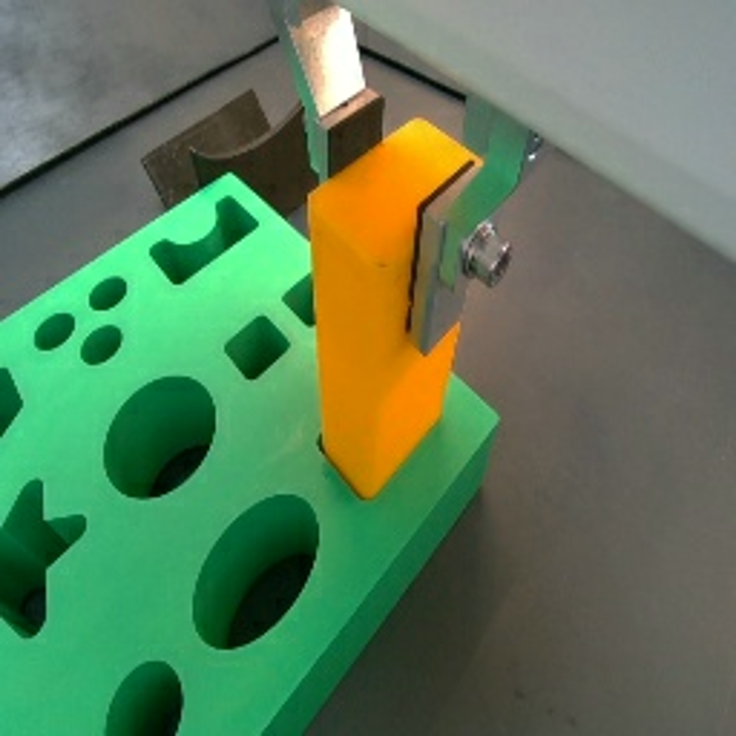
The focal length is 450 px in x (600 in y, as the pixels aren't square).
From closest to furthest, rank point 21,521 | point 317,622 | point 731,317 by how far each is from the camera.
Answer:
point 317,622, point 21,521, point 731,317

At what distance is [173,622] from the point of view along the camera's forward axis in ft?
0.565

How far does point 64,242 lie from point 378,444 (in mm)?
357

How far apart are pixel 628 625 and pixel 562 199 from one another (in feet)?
0.862

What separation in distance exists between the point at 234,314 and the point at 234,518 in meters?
0.094

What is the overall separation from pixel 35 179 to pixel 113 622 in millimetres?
412

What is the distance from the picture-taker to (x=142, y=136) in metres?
0.473

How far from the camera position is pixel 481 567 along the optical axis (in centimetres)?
22.8

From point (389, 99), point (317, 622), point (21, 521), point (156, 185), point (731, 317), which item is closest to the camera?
point (317, 622)

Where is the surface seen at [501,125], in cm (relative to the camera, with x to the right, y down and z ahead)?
(3.0, -3.9, 9.4)

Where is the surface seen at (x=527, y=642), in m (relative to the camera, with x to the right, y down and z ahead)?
(0.079, 0.095, 0.209)

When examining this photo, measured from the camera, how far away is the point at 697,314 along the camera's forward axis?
30.4cm

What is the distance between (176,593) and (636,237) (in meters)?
0.365

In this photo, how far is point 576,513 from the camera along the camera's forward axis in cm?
23.9

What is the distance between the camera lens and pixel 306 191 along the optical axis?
0.393 metres

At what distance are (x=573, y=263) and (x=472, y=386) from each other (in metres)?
0.124

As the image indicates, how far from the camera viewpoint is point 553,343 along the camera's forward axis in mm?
299

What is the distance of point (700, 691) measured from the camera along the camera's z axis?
0.196 meters

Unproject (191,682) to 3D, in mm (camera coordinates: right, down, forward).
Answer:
(-61, 85, 161)

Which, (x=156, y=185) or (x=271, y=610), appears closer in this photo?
(x=271, y=610)

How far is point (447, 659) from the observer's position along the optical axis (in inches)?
8.16

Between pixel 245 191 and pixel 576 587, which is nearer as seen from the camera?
pixel 576 587
